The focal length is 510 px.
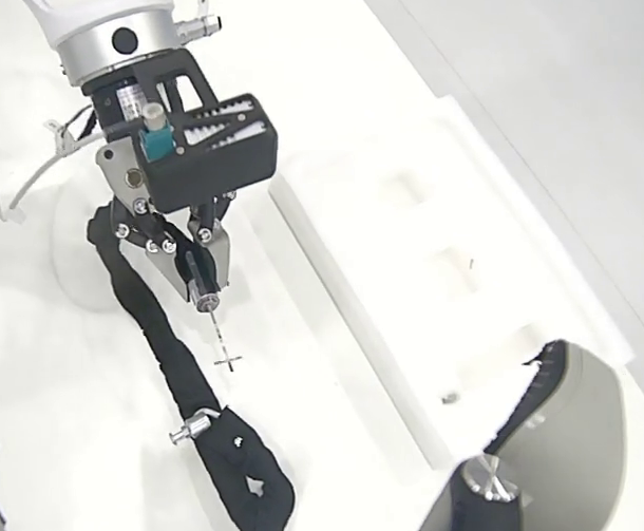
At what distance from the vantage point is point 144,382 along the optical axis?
0.411m

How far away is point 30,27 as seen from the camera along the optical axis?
525mm

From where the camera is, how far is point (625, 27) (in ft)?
5.638

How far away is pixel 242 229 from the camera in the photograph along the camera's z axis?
490mm

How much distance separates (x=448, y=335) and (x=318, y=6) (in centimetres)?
40.8

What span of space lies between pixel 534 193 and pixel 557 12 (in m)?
0.660

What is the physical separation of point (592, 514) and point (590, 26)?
6.265 feet

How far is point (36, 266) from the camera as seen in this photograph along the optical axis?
1.401ft

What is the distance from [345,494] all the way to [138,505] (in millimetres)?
174

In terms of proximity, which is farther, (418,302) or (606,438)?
(418,302)

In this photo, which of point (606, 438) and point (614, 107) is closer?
point (606, 438)

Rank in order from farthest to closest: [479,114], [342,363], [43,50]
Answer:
[479,114]
[43,50]
[342,363]

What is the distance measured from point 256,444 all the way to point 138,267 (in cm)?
19.3

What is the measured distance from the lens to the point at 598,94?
1572mm

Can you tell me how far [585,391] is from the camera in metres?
0.092

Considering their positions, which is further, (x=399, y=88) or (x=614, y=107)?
(x=614, y=107)

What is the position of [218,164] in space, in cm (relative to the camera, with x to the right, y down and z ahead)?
(-5.2, -4.9, 24.8)

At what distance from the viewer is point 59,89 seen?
503 millimetres

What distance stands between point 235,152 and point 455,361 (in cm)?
29.3

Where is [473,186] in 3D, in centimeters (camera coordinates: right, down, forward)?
(14.3, -7.5, 52.8)

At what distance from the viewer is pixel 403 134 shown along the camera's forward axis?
1.761 feet

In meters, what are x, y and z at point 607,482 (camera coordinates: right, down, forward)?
(0.047, 0.036, 0.086)

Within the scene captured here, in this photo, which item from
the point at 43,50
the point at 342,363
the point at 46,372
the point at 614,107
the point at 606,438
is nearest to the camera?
the point at 606,438
